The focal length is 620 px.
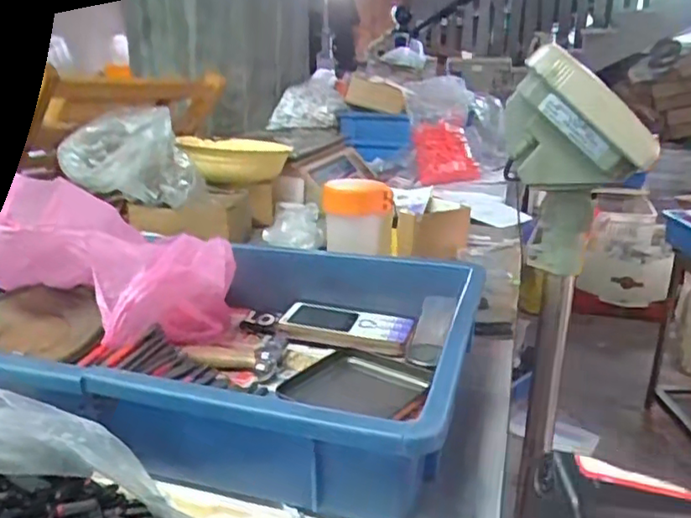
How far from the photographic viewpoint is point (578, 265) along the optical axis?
2.449 ft

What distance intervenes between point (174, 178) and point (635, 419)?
4.528 ft

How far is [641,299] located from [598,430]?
79.6 centimetres

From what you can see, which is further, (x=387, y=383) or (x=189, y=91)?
(x=189, y=91)

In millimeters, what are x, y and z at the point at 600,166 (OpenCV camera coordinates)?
(254, -92, 618)

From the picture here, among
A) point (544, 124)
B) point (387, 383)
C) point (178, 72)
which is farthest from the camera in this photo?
point (178, 72)

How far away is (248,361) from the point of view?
20.73 inches

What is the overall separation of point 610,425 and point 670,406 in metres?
0.175

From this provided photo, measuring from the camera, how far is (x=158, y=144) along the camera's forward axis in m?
0.832

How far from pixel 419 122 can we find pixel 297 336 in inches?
37.12

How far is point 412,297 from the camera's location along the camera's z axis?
59.6 centimetres

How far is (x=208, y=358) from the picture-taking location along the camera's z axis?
1.749 ft

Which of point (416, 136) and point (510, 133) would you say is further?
point (416, 136)

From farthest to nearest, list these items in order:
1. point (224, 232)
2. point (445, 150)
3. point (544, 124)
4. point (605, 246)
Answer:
point (605, 246) → point (445, 150) → point (224, 232) → point (544, 124)

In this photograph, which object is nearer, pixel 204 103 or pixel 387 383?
pixel 387 383

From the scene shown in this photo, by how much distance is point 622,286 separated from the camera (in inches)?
87.90

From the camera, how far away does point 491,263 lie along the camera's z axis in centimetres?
85.3

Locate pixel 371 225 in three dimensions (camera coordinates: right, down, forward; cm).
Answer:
(2.8, -3.6, 67.6)

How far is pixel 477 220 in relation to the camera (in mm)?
1061

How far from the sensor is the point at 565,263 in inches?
29.69

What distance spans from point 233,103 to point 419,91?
458 millimetres

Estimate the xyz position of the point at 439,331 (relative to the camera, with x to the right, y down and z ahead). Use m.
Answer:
(0.079, 0.061, 0.526)

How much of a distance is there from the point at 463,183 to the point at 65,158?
818mm
